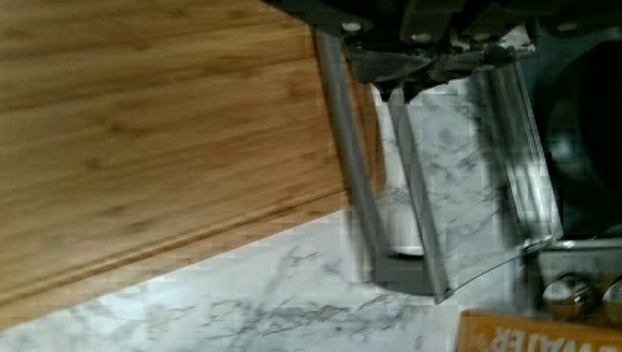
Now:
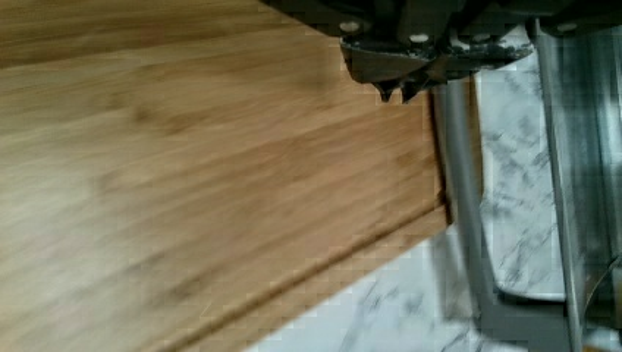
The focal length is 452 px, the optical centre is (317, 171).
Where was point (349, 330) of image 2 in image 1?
[272, 278]
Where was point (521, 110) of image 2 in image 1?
[441, 124]
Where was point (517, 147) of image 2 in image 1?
[438, 153]
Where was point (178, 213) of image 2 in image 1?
[135, 182]
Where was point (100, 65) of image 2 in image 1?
[93, 101]
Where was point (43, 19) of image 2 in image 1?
[64, 80]
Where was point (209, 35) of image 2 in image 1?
[159, 82]
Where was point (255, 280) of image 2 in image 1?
[187, 227]
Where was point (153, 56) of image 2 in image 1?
[124, 95]
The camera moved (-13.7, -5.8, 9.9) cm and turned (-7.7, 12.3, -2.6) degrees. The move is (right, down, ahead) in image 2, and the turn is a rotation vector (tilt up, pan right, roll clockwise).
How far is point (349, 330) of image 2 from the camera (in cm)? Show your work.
Same point in image 1: (272, 278)
Lens distortion: small
With the camera's turn undone = (272, 278) rotated by (7.7, -12.3, 2.6) degrees = (169, 214)
Shift in x = 169 - 349 = -180 px
Pixels from centre = 169 - 317 = -148 px
Depth = (focal length · move right - pixels from centre · move ahead) / shift = (452 · (-13.7) - (-148) · 9.9) / (-180) = (-6192.4 - (-1465.2)) / (-180) = -4727.2 / (-180) = 26.3 cm
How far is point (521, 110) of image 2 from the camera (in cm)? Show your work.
Same point in image 1: (441, 124)
Lens distortion: small
With the camera's turn undone = (441, 124) rotated by (7.7, -12.3, 2.6) degrees = (346, 67)
Shift in x = 346 - 521 = -175 px
Pixels from centre = 346 - 317 = 29 px
Depth = (focal length · move right - pixels from centre · move ahead) / shift = (452 · (-13.7) - 29 · 9.9) / (-175) = (-6192.4 - 287.1) / (-175) = -6479.5 / (-175) = 37.0 cm
